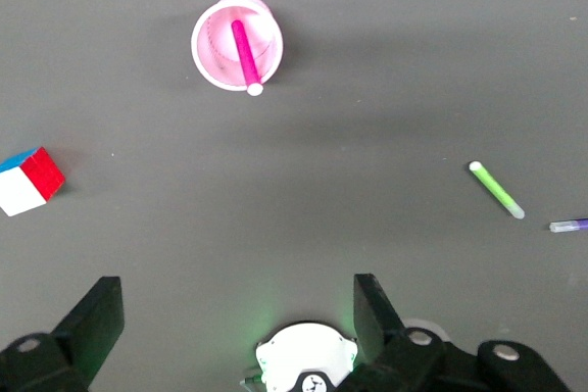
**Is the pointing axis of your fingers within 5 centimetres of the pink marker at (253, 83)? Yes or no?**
No

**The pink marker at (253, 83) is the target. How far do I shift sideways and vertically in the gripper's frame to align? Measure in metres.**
Left 0.001 metres and up 0.109 metres

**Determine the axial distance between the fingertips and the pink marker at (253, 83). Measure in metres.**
0.239 metres

